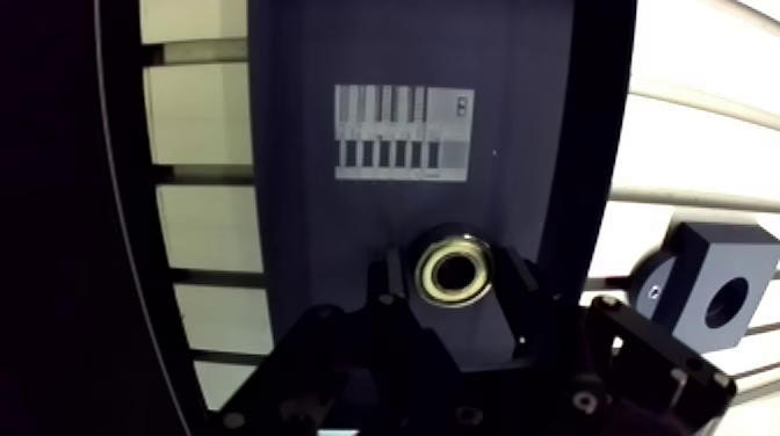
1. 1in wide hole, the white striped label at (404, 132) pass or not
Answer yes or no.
no
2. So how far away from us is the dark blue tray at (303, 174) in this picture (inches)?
approximately 6.5in
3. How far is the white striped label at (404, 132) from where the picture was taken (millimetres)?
approximately 159mm
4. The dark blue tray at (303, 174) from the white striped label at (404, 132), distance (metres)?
approximately 0.040m
